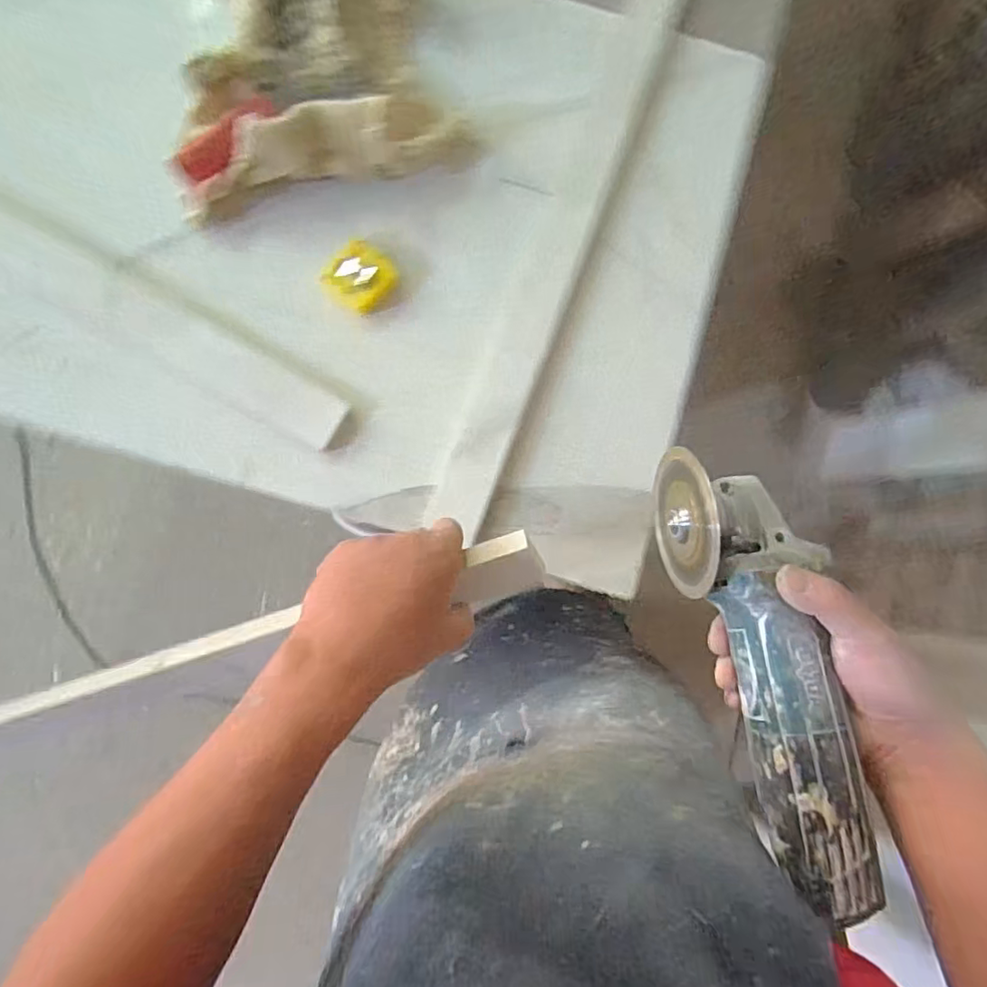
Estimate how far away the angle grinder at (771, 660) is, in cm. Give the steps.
Edge pixels: (686, 449), (866, 922)
Actual span ≈ 31.5 cm
Span in the image = √((866 - 686)² + (922 - 449)²) = 506 px
Focal length ≈ 580 px
Depth = focal length · actual span / span in the image = 580 · 31.5 / 506 = 36.1 cm
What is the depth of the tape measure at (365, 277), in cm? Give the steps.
Edge pixels: (388, 253), (338, 303)
Actual span ≈ 6.7 cm
Span in the image = √((388 - 338)² + (303 - 253)²) = 71 px
Depth = focal length · actual span / span in the image = 580 · 6.7 / 71 = 54.7 cm
